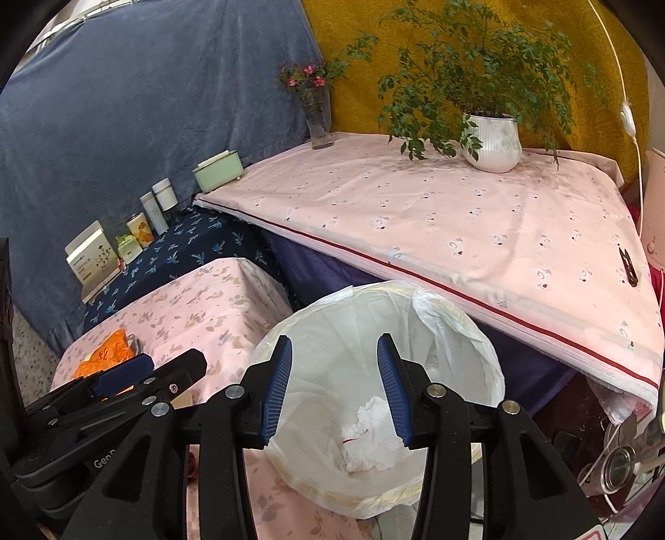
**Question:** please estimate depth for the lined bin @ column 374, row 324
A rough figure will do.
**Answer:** 35 cm.

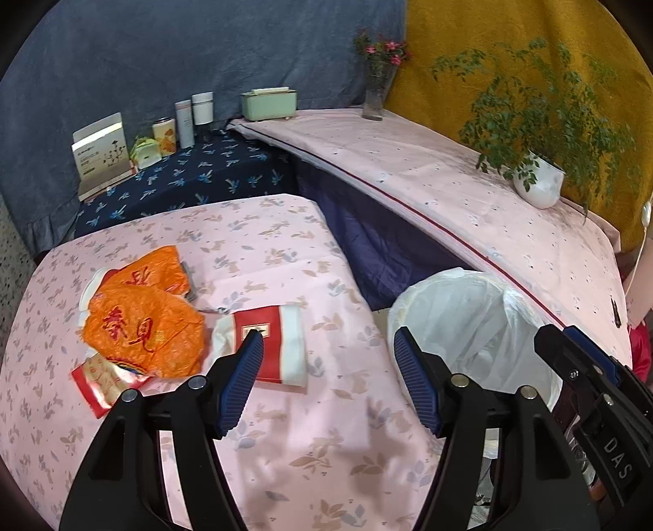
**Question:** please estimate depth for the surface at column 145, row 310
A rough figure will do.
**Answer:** 20 cm.

